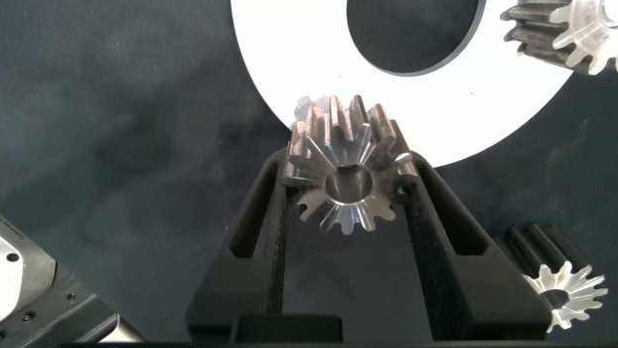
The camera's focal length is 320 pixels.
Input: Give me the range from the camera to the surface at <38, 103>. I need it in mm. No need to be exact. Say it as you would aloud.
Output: one hundred fifty-four millimetres
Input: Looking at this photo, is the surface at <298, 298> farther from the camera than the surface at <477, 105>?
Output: yes
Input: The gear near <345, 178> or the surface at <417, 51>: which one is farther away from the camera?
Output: the surface at <417, 51>
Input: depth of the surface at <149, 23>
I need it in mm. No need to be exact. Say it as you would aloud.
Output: one hundred thirty-three millimetres
